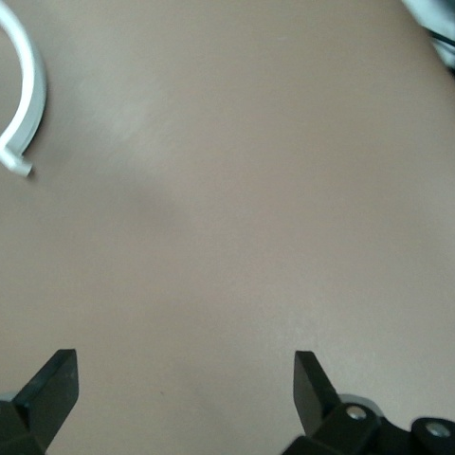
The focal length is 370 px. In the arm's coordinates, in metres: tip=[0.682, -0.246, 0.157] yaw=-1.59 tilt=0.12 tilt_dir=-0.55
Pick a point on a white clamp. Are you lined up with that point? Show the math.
White clamp: pixel (14, 139)
Where the gripper would land: (186, 304)
Error right in the picture ≈ -0.139 m
Error up in the picture ≈ 0.143 m
Picture right, in the arm's axes = (cos(yaw), sin(yaw)) = (cos(-1.59), sin(-1.59)) = (-0.019, -1.000)
Picture up, in the arm's axes = (-sin(yaw), cos(yaw)) = (1.000, -0.019)
Move = error right * picture right + error up * picture up = -0.139 * (-0.019, -1.000) + 0.143 * (1.000, -0.019) = (0.146, 0.136) m
New position = tip + move = (0.682, -0.246) + (0.146, 0.136) = (0.828, -0.110) m
Distance to move = sqrt(0.146^2 + 0.136^2) = 0.200 m
Lined up (within 0.02 m)? 0.200 >= 0.02, so no
